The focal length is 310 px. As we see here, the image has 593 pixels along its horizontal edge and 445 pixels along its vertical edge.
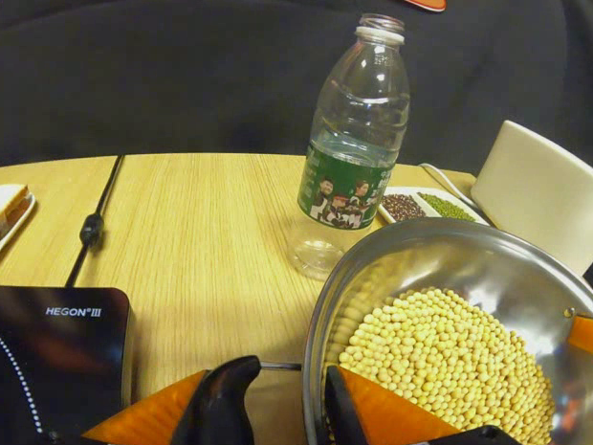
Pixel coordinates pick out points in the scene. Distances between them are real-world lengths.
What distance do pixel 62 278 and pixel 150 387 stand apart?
11.7cm

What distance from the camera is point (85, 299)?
13.2cm

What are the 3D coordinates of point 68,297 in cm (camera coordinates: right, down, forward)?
(-12.5, 4.6, 12.9)

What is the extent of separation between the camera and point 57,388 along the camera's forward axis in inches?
3.36

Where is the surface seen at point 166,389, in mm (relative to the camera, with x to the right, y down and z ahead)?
(-54, 81, 104)

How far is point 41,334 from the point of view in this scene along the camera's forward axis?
0.344ft

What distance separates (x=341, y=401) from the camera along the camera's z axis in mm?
100

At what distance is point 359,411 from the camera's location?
0.093 m

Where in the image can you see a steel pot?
[513,277]

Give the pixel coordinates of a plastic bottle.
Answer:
(355, 151)

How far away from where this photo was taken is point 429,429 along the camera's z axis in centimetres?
7.5

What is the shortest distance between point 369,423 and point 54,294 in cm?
17.3

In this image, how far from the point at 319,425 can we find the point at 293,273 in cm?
14.3

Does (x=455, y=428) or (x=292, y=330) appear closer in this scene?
(x=455, y=428)

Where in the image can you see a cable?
(92, 224)

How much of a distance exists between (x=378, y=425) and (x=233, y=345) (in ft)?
0.356

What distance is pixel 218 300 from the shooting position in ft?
0.634

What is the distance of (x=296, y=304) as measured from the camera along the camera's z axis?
203 millimetres

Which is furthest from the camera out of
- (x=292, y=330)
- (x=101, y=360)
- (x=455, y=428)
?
(x=292, y=330)
